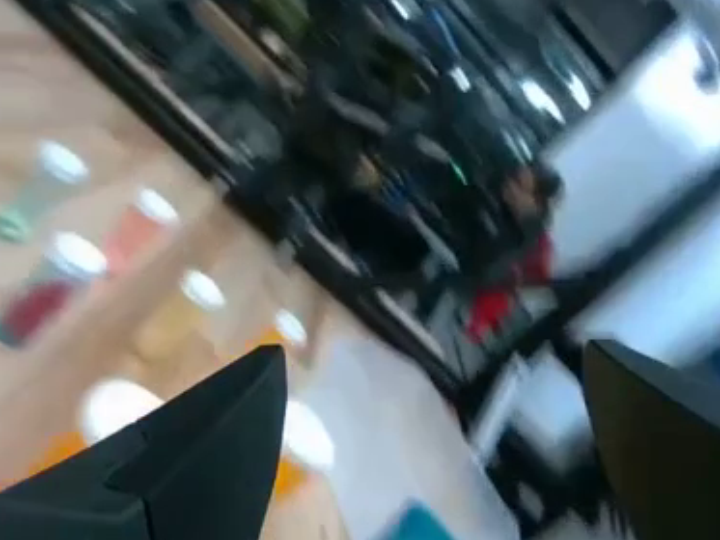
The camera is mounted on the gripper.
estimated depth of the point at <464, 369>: 905 mm
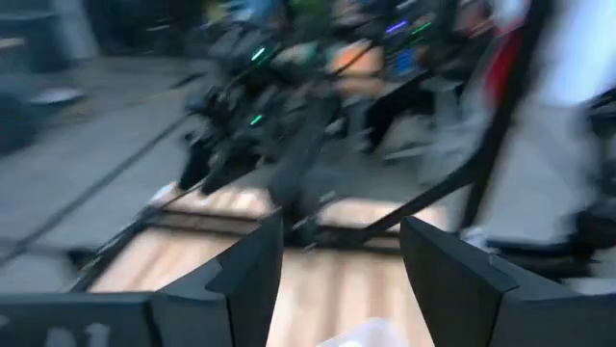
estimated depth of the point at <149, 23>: 3856 mm
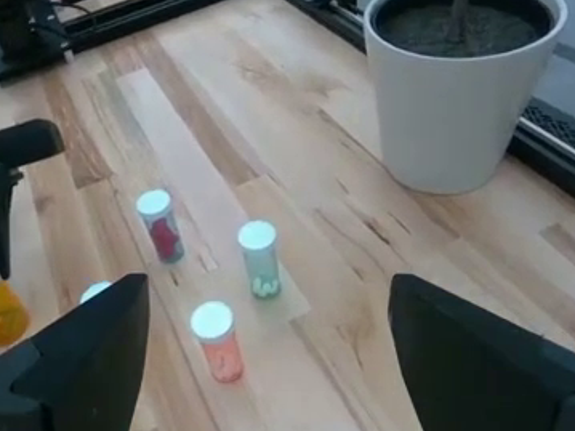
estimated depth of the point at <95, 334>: 78 mm
